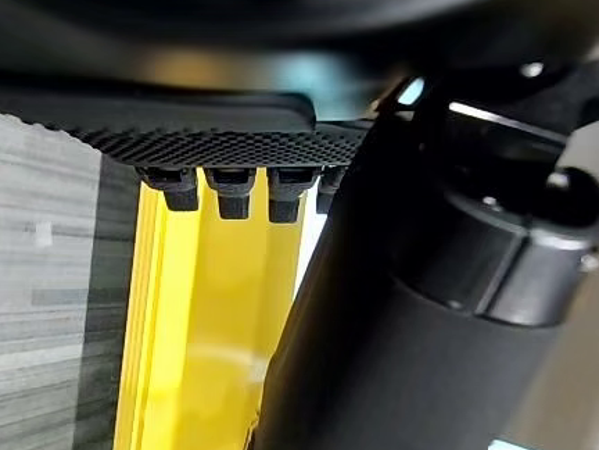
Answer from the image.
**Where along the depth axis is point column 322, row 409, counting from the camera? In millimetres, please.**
About 76 millimetres.

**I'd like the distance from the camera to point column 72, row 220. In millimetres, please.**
About 724 millimetres.

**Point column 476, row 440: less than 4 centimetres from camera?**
No.

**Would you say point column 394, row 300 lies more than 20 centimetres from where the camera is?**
No.

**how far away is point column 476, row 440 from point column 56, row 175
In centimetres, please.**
About 77.1 centimetres.

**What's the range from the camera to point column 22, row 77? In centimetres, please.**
About 5.8 centimetres.

